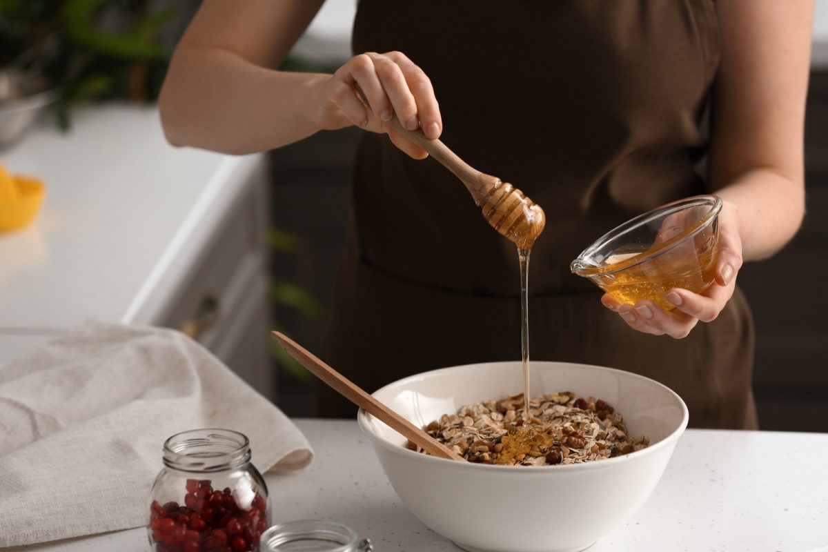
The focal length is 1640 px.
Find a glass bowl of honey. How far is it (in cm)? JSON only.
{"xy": [655, 253], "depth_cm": 119.8}
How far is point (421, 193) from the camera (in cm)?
152.4
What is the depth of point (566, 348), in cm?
151.2
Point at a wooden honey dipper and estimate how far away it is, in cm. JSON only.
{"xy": [484, 190], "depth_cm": 121.3}
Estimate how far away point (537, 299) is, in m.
1.512
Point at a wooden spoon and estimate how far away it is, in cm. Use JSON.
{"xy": [365, 399], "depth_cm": 119.3}
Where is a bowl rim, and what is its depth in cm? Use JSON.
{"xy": [546, 468], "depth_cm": 110.4}
